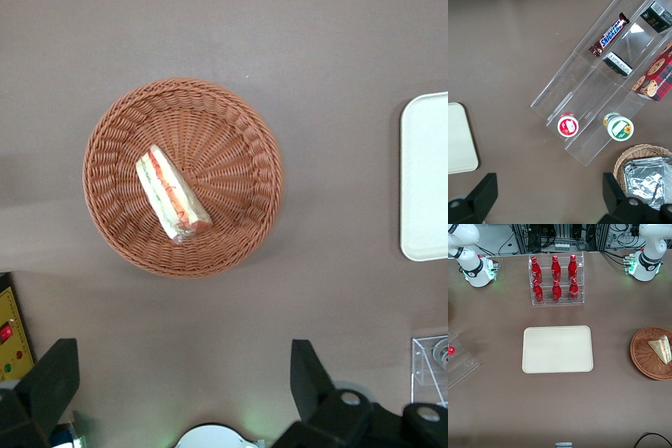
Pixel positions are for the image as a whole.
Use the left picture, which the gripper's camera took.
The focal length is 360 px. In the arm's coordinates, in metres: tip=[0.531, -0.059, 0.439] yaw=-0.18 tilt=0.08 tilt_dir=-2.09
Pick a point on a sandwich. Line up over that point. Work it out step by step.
Sandwich: at (172, 193)
Going straight down, the gripper lands at: (211, 198)
Gap right in the image ≈ -0.051 m
Gap up in the image ≈ 0.019 m
Image right, in the arm's axes = (cos(yaw), sin(yaw)) = (cos(-0.18), sin(-0.18)) = (0.984, -0.179)
Image up, in the arm's axes = (-sin(yaw), cos(yaw)) = (0.179, 0.984)
Move = gap right × image right + gap up × image up = -0.051 × (0.984, -0.179) + 0.019 × (0.179, 0.984) = (-0.047, 0.028) m
New position = tip + move = (0.531, -0.059) + (-0.047, 0.028) = (0.484, -0.031) m
Length of the move = √((-0.047)² + 0.028²) = 0.055 m
Lined up before moving (within 0.02 m)? 0.055 ≥ 0.02, so no
